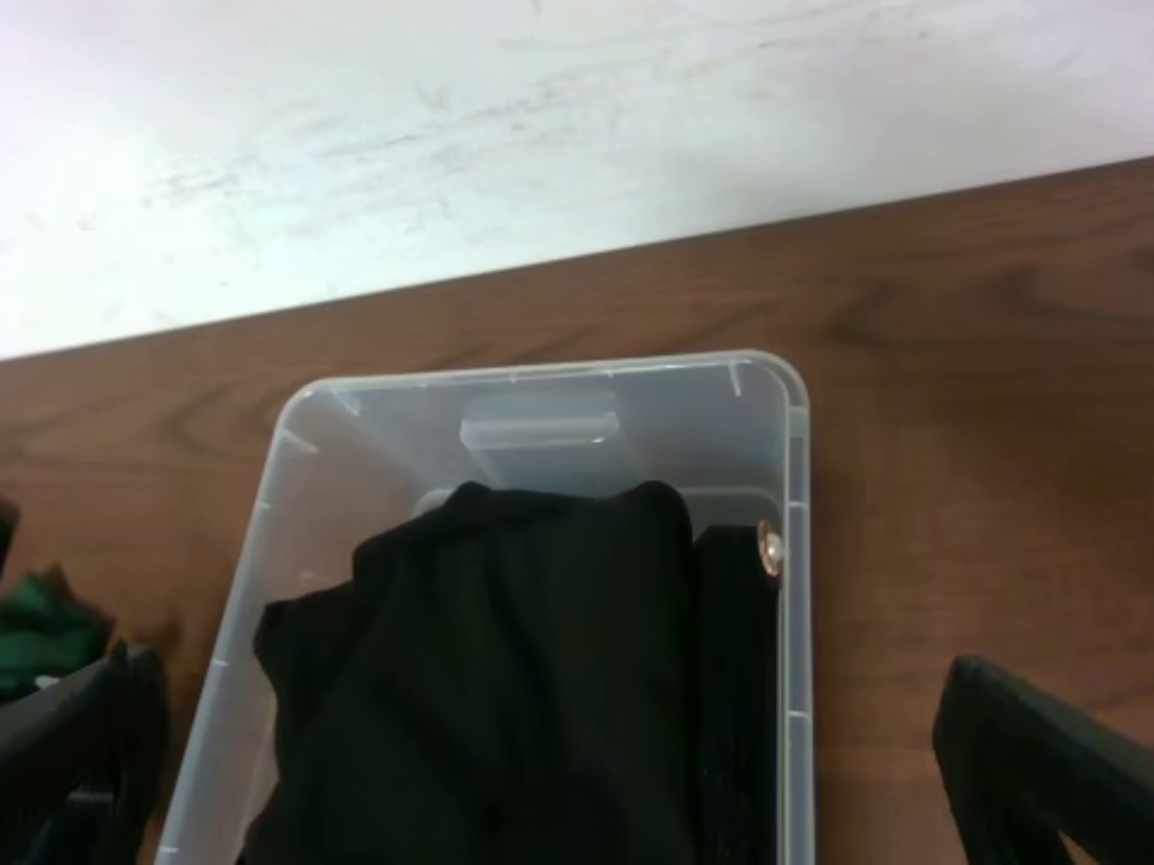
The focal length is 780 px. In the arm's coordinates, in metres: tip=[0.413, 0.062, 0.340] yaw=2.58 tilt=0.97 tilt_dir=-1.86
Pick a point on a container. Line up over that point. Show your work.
Container: at (688, 421)
Where the gripper would land: (776, 800)
Gap right in the image ≈ -0.025 m
Gap up in the image ≈ 0.177 m
Image right, in the arm's axes = (cos(yaw), sin(yaw)) = (cos(2.58), sin(2.58)) = (-0.846, 0.533)
Image up, in the arm's axes = (-sin(yaw), cos(yaw)) = (-0.533, -0.846)
Move = gap right · image right + gap up · image up = -0.025 · (-0.846, 0.533) + 0.177 · (-0.533, -0.846) = (-0.073, -0.163) m
Target = tip + move = (0.413, 0.062) + (-0.073, -0.163) = (0.340, -0.101) m
Distance to move = √((-0.073)² + (-0.163)²) = 0.179 m
Lined up before the move (within 0.02 m)? 0.179 ≥ 0.02, so no
